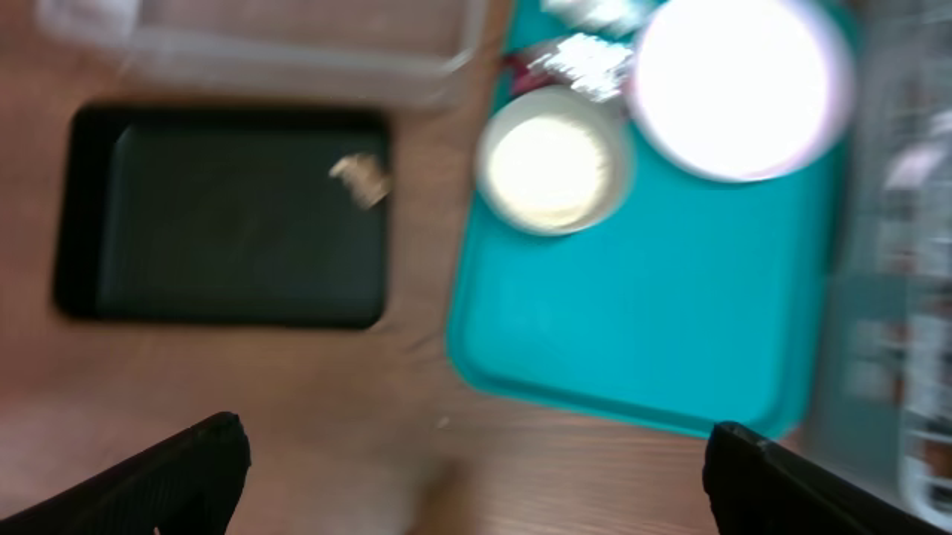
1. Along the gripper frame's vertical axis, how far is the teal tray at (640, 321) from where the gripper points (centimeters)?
down by 15 cm
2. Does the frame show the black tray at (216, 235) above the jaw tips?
yes
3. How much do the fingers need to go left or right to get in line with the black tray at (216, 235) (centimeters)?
left by 23 cm
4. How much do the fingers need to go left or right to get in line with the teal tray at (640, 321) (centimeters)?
right by 14 cm
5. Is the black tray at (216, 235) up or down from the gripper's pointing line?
down
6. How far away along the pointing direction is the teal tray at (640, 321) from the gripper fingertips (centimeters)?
28 cm
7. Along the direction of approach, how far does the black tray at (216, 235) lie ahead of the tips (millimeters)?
320 mm
